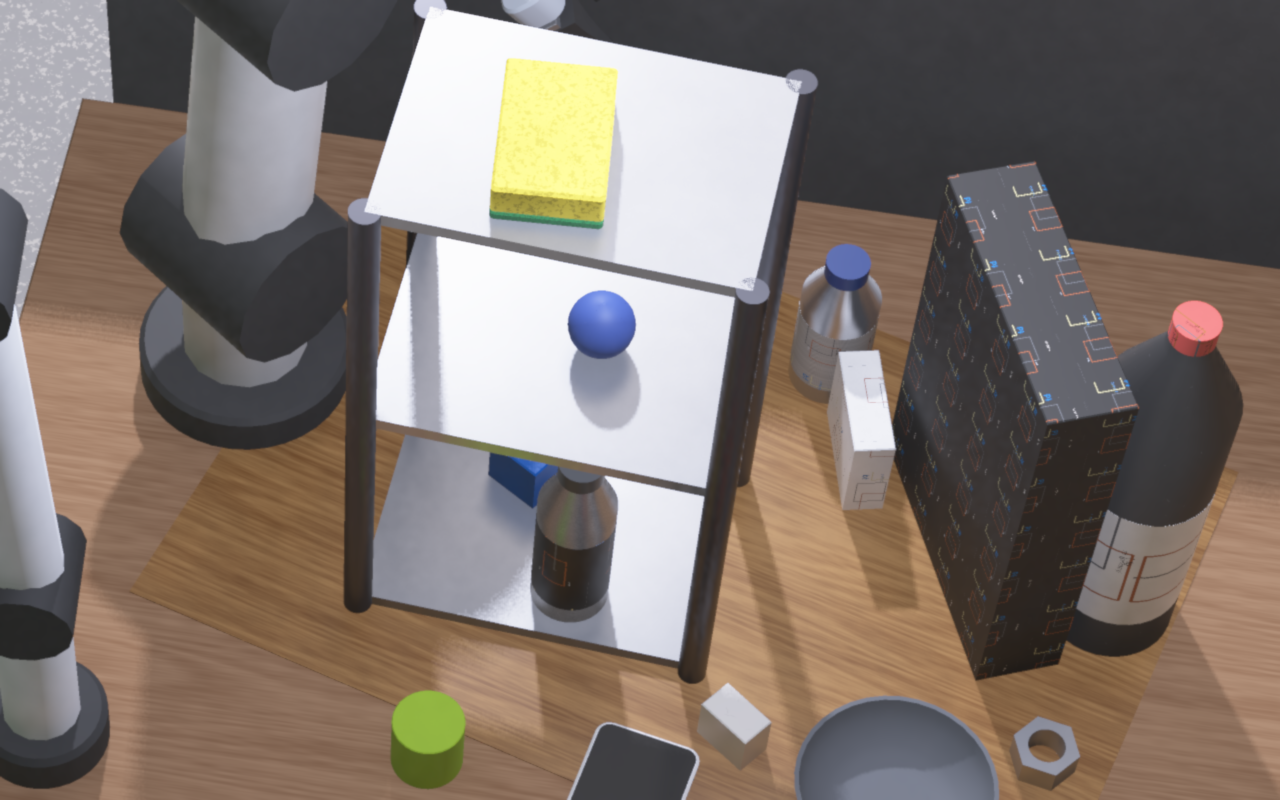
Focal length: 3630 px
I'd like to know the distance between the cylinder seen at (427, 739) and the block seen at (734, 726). approx. 0.20 m
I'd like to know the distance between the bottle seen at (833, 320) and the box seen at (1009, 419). approx. 0.25 m
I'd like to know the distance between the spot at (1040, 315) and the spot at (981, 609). approx. 0.24 m
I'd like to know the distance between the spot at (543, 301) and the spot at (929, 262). approx. 0.25 m
